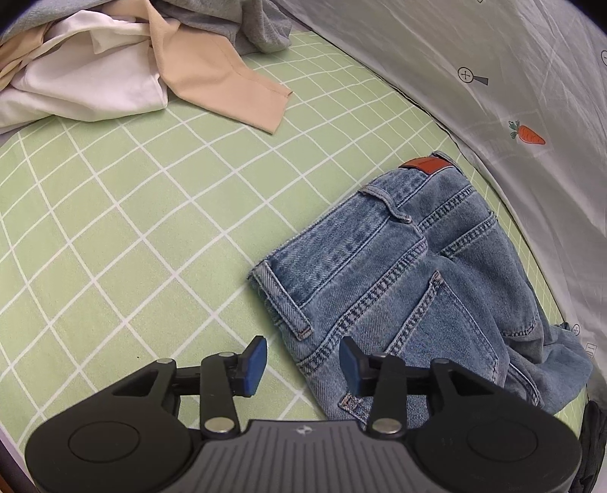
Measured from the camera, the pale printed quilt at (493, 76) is 29.0 cm away.
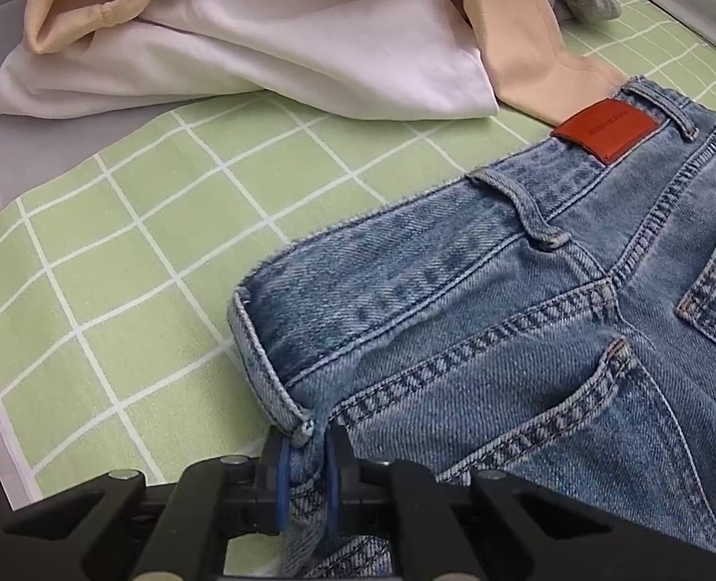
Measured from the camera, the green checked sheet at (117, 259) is 18.4 cm away.
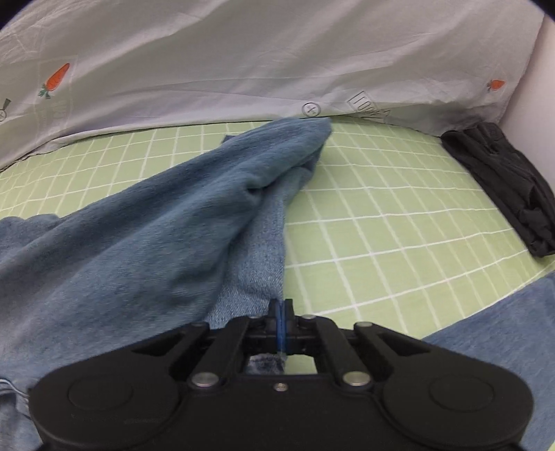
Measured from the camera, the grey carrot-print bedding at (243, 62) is 32.9 cm away.
